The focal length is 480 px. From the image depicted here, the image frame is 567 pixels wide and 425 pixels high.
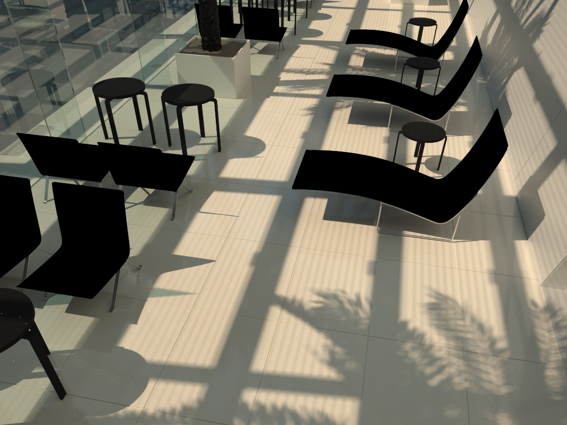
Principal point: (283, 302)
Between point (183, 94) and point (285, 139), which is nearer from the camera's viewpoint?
point (183, 94)

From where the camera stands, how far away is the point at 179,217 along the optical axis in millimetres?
5585

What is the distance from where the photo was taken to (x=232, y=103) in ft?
26.2

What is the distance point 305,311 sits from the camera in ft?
14.8

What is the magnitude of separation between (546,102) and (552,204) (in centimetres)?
179

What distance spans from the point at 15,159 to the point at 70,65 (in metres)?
1.67

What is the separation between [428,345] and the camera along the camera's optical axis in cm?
423

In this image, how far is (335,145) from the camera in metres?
6.95

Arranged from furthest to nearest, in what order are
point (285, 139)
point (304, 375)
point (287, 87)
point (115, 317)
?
point (287, 87) → point (285, 139) → point (115, 317) → point (304, 375)

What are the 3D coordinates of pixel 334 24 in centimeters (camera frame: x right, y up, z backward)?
(120, 658, -1144)

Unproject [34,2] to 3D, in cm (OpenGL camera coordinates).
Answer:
(-265, 319, -513)

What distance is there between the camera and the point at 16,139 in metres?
5.65

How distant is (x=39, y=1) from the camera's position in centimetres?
512

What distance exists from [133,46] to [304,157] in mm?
4257

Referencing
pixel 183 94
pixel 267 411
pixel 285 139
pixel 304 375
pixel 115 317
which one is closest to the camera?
pixel 267 411

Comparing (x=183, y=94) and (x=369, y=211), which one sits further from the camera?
(x=183, y=94)

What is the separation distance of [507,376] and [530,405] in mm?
298

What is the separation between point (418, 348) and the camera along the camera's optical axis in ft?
13.8

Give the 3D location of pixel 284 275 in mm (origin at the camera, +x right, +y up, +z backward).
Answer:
(14, 273, -4875)

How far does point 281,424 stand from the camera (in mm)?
3642

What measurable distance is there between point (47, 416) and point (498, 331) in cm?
384

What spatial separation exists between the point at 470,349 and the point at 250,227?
269cm
